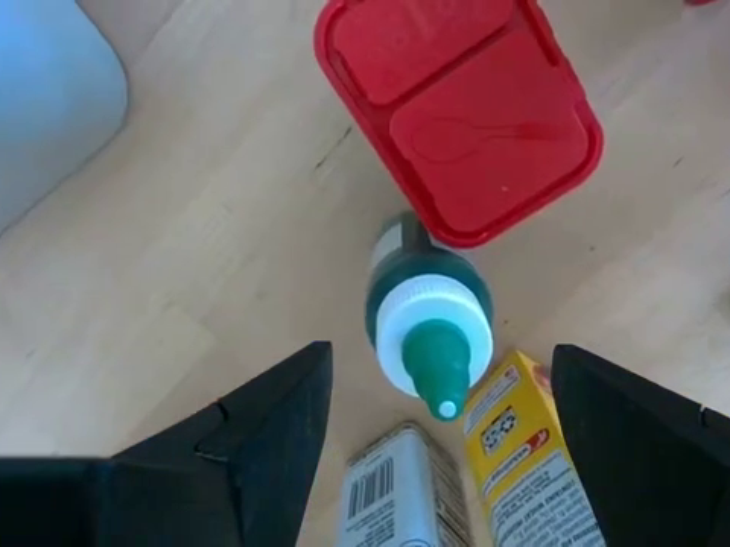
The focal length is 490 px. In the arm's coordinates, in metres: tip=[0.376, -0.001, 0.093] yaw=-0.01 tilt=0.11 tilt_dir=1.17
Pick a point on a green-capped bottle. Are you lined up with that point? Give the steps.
Green-capped bottle: pixel (429, 322)
Going straight down, the gripper lands at: (440, 364)
Gap right in the image ≈ -0.003 m
Gap up in the image ≈ 0.010 m
Image right, in the arm's axes = (cos(yaw), sin(yaw)) = (cos(-0.01), sin(-0.01)) = (1.000, -0.010)
Image up, in the arm's axes = (-sin(yaw), cos(yaw)) = (0.010, 1.000)
Move = gap right * image right + gap up * image up = -0.003 * (1.000, -0.010) + 0.010 * (0.010, 1.000) = (-0.003, 0.010) m
Goal = tip + move = (0.376, -0.001) + (-0.003, 0.010) = (0.373, 0.009) m
Length of the move = sqrt((-0.003)^2 + 0.010^2) = 0.010 m
Lined up (within 0.02 m)? 0.010 < 0.02, so yes
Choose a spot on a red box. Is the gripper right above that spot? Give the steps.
Red box: pixel (460, 110)
Going straight down, the gripper lands at: (440, 364)
Gap right in the image ≈ 0.005 m
Gap up in the image ≈ 0.055 m
Image right, in the arm's axes = (cos(yaw), sin(yaw)) = (cos(-0.01), sin(-0.01)) = (1.000, -0.010)
Image up, in the arm's axes = (-sin(yaw), cos(yaw)) = (0.010, 1.000)
Move = gap right * image right + gap up * image up = 0.005 * (1.000, -0.010) + 0.055 * (0.010, 1.000) = (0.006, 0.055) m
Goal = tip + move = (0.376, -0.001) + (0.006, 0.055) = (0.382, 0.054) m
Length of the move = sqrt(0.006^2 + 0.055^2) = 0.055 m
Lined up (within 0.02 m)? 0.055 >= 0.02, so no
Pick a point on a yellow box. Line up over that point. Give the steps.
Yellow box: pixel (526, 458)
Going straight down, the gripper lands at: (440, 364)
Gap right in the image ≈ 0.035 m
Gap up in the image ≈ -0.053 m
Image right, in the arm's axes = (cos(yaw), sin(yaw)) = (cos(-0.01), sin(-0.01)) = (1.000, -0.010)
Image up, in the arm's axes = (-sin(yaw), cos(yaw)) = (0.010, 1.000)
Move = gap right * image right + gap up * image up = 0.035 * (1.000, -0.010) + (-0.053) * (0.010, 1.000) = (0.034, -0.053) m
Goal = tip + move = (0.376, -0.001) + (0.034, -0.053) = (0.410, -0.054) m
Length of the move = sqrt(0.034^2 + (-0.053)^2) = 0.063 m
Lined up before moving (within 0.02 m)? 0.063 >= 0.02, so no
